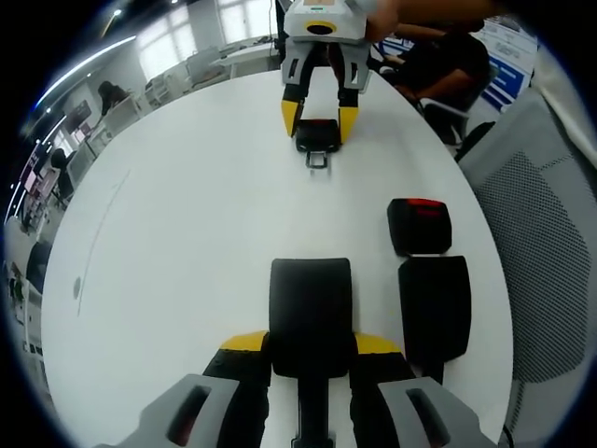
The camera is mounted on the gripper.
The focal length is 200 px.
i need the depth for point <258, 87>
Use centimetres. Leave out the unit.
36.3
Measure point <219, 368> to point <284, 77>, straight line. Use centimetres. Leave out the unit.
26.2
Distance of point <267, 125> from the lens? Use centimetres. Leave out the unit.
25.5
What depth would a depth sensor at the camera report for point <398, 179>? Use centimetres. Leave out the unit.
18.9
distance from camera to point <211, 173>? Use centimetres. Leave out the unit.
21.3
